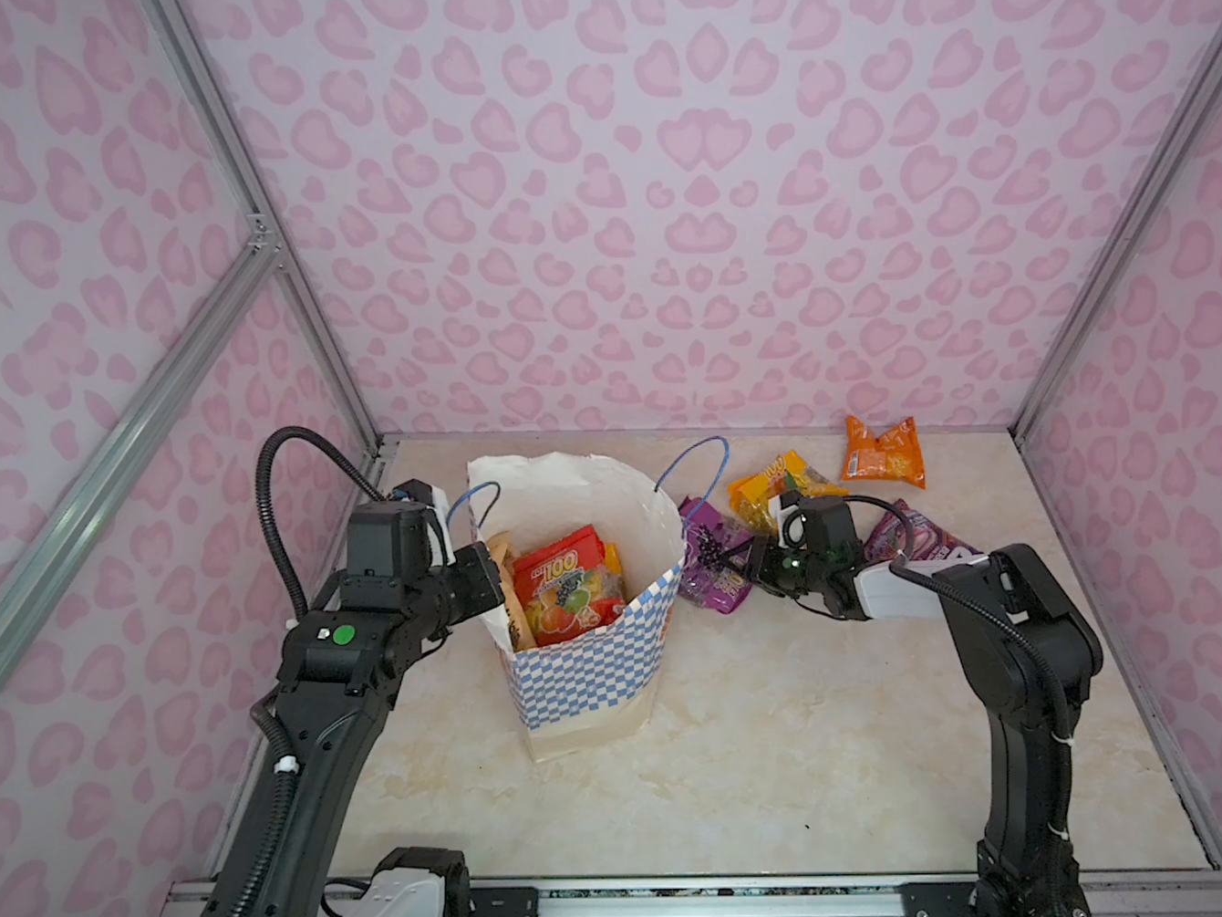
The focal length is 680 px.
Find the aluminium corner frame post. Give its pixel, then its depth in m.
(188, 43), 0.757 m
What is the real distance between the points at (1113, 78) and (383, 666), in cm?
104.2
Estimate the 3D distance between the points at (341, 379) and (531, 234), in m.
0.414
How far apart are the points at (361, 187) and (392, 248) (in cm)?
9.0
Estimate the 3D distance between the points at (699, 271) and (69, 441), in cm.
77.9
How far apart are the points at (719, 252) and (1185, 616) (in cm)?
81.0
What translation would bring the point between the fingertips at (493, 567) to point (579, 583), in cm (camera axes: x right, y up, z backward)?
8.5, -3.0, -9.3
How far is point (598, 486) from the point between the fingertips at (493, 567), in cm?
18.1
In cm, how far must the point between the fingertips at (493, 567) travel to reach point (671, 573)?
20.0
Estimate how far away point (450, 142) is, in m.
0.882
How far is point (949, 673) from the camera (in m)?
0.939
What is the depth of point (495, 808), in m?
0.831
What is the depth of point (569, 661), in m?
0.723
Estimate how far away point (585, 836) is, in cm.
81.1
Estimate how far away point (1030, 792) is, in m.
0.606
